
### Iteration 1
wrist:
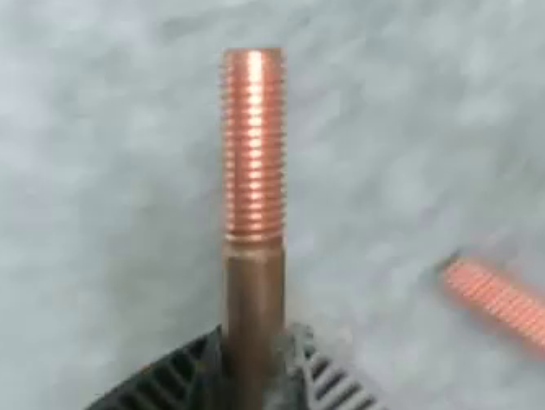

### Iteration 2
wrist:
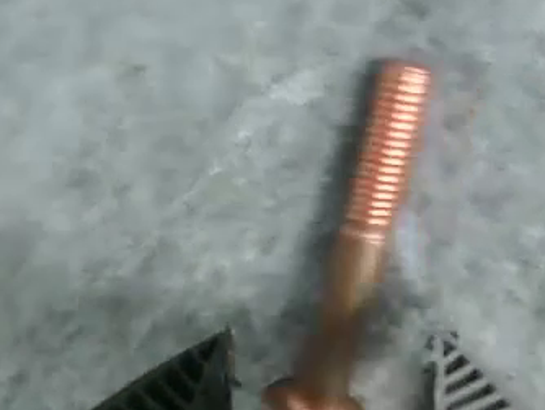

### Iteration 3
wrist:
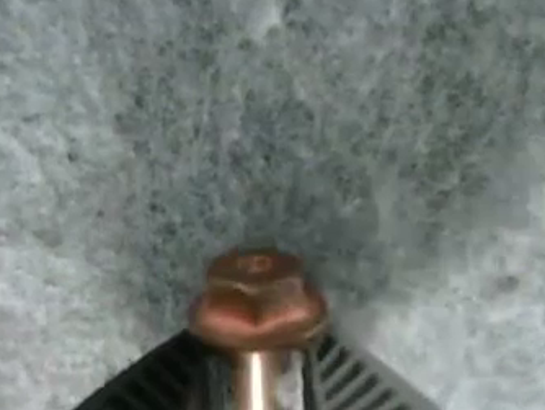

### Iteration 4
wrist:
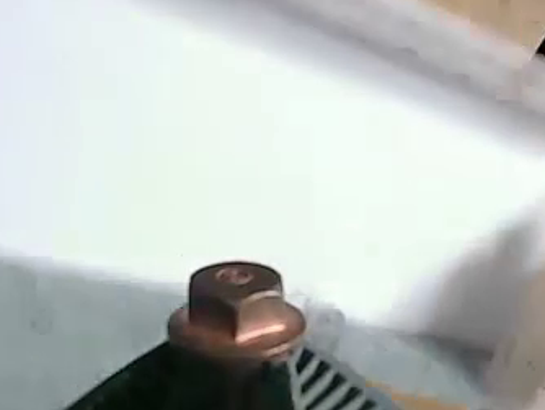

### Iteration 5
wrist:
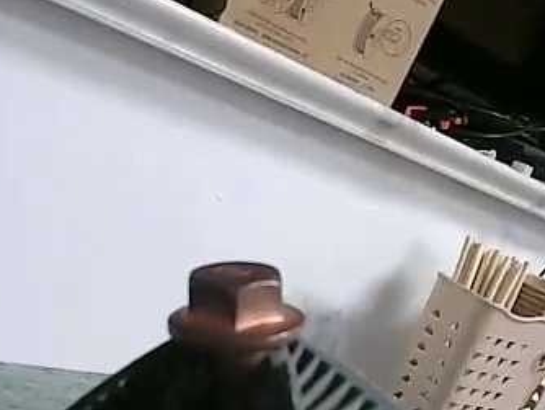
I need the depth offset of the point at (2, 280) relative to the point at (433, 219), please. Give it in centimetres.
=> -19.1
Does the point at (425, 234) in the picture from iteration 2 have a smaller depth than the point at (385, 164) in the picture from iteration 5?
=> yes
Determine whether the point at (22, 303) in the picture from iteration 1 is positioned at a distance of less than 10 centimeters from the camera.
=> no
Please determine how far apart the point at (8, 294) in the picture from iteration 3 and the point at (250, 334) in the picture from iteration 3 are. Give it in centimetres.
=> 3.8
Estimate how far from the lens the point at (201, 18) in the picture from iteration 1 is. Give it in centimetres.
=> 17.2
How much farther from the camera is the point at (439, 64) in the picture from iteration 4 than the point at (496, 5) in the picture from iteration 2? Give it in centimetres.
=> 42.9
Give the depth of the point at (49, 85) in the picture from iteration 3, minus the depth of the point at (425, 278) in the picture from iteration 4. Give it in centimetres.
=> -54.6
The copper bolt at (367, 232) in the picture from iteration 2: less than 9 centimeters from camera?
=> no
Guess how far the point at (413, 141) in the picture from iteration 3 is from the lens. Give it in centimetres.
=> 11.6
